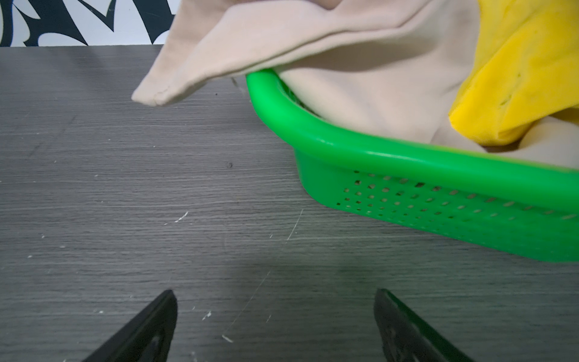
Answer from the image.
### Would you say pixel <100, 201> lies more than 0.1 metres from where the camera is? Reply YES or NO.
YES

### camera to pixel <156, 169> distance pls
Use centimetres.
Looks like 19 centimetres.

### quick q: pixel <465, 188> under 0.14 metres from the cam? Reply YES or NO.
YES

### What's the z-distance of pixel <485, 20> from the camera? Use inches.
Pixel <485, 20> sits about 4 inches away.

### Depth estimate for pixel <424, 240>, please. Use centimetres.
About 15 centimetres.

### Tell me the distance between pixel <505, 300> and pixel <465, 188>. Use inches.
Looks like 5 inches.

